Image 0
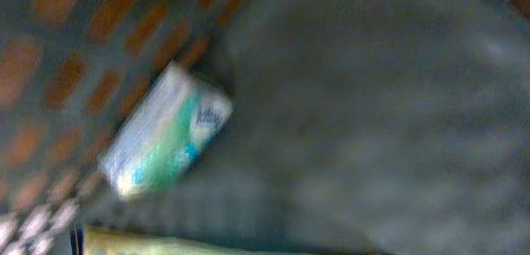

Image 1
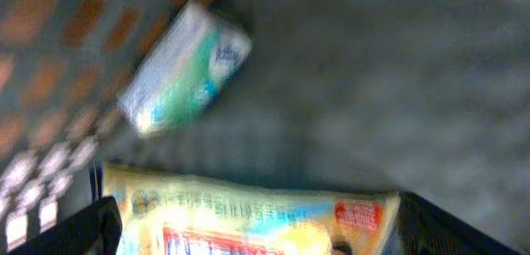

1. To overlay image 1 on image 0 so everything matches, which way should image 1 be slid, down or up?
down
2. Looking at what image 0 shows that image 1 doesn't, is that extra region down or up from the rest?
up
